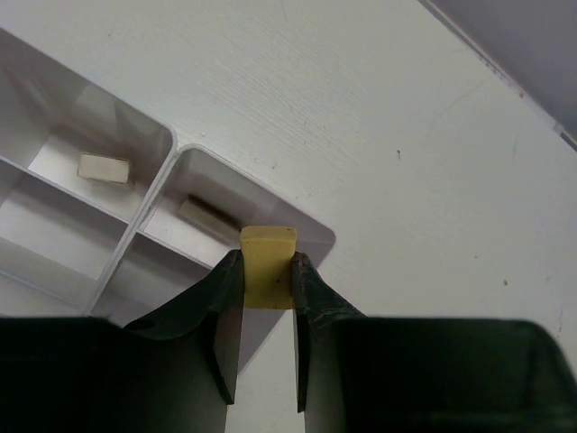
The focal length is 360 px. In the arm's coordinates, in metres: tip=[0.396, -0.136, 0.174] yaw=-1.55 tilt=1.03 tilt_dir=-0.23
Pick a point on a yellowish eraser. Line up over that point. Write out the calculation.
Yellowish eraser: pixel (267, 247)
Going straight down, the gripper lands at: (268, 259)
Gap right in the image ≈ -0.005 m
Gap up in the image ≈ 0.004 m
Image right, in the arm's axes = (cos(yaw), sin(yaw)) = (cos(-1.55), sin(-1.55)) = (0.021, -1.000)
Image up, in the arm's axes = (-sin(yaw), cos(yaw)) = (1.000, 0.021)
Move = gap right × image right + gap up × image up = -0.005 × (0.021, -1.000) + 0.004 × (1.000, 0.021) = (0.004, 0.005) m
New position = tip + move = (0.396, -0.136) + (0.004, 0.005) = (0.400, -0.131) m
Length of the move = √(0.004² + 0.005²) = 0.006 m
Already lined up (within 0.02 m)? 0.006 < 0.02, so yes
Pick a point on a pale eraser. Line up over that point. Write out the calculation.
Pale eraser: pixel (96, 167)
Going straight down, the gripper lands at: (268, 259)
Gap right in the image ≈ -0.077 m
Gap up in the image ≈ 0.057 m
Image right, in the arm's axes = (cos(yaw), sin(yaw)) = (cos(-1.55), sin(-1.55)) = (0.021, -1.000)
Image up, in the arm's axes = (-sin(yaw), cos(yaw)) = (1.000, 0.021)
Move = gap right × image right + gap up × image up = -0.077 × (0.021, -1.000) + 0.057 × (1.000, 0.021) = (0.055, 0.078) m
New position = tip + move = (0.396, -0.136) + (0.055, 0.078) = (0.451, -0.058) m
Length of the move = √(0.055² + 0.078²) = 0.095 m
Already lined up (within 0.02 m)? 0.095 ≥ 0.02, so no
